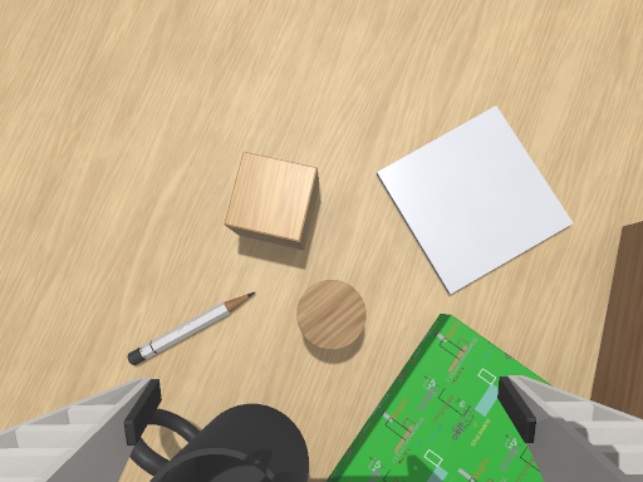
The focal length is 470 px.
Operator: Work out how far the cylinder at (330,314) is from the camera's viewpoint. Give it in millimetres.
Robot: I'd estimate 305 millimetres.
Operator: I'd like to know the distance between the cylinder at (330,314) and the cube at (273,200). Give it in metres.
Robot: Around 0.083 metres.
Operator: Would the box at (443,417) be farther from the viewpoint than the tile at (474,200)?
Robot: No.
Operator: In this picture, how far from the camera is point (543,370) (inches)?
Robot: Close to 13.3 inches.
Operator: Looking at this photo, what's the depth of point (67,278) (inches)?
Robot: Roughly 14.0 inches from the viewpoint.
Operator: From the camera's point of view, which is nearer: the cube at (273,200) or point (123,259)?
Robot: The cube at (273,200) is nearer the lens.
